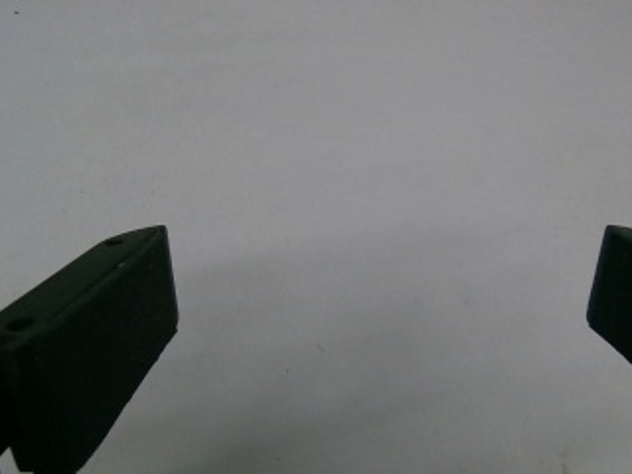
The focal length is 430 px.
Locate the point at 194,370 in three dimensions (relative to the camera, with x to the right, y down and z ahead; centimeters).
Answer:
(-3.5, 3.8, 12.6)

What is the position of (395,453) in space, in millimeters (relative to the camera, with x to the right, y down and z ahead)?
(22, 60, 116)

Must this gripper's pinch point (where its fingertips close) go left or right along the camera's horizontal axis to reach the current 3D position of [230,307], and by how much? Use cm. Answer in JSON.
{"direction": "left", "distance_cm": 4.6}

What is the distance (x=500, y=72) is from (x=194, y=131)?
0.506 ft

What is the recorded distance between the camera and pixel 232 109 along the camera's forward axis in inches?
7.29

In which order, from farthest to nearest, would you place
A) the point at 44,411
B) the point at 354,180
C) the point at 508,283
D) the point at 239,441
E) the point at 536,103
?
the point at 536,103
the point at 354,180
the point at 508,283
the point at 239,441
the point at 44,411

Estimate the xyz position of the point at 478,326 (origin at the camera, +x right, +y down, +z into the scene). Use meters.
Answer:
(0.054, 0.030, 0.137)

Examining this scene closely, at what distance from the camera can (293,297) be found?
14.0 centimetres

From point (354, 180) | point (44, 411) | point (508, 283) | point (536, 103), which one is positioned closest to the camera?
point (44, 411)

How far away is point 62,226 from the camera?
0.492ft

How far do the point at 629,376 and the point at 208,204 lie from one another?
15.4 cm

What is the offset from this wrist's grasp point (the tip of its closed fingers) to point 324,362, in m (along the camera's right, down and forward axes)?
(-0.017, 0.036, 0.019)

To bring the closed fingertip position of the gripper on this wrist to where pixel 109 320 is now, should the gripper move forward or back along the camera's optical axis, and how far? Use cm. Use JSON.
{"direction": "back", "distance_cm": 4.0}

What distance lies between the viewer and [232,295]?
139 millimetres

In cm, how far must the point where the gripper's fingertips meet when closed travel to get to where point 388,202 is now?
5.6

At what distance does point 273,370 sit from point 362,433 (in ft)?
0.102

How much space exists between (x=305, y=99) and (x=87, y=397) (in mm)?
154

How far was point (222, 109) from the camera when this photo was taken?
7.28 inches

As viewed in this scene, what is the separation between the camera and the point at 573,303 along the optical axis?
144 millimetres

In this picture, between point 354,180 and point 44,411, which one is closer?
point 44,411

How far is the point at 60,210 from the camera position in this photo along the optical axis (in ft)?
0.503

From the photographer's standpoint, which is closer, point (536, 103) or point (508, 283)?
point (508, 283)

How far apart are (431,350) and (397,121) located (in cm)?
10.3

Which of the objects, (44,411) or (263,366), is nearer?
(44,411)

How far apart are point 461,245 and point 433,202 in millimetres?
21

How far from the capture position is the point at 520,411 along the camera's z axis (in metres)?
0.123

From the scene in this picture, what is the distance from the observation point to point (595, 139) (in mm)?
190
